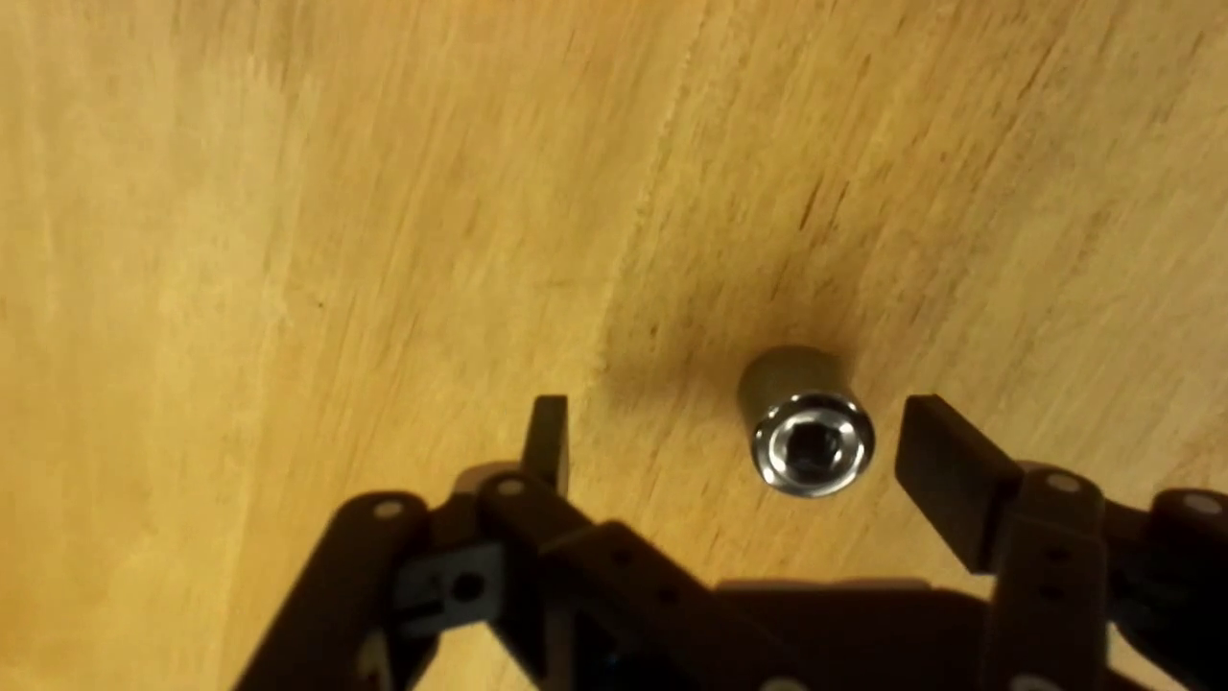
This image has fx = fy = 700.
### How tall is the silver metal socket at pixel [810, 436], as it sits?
1.0 inches

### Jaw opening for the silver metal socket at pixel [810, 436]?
1.0 inches

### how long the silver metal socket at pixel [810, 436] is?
1.4 inches

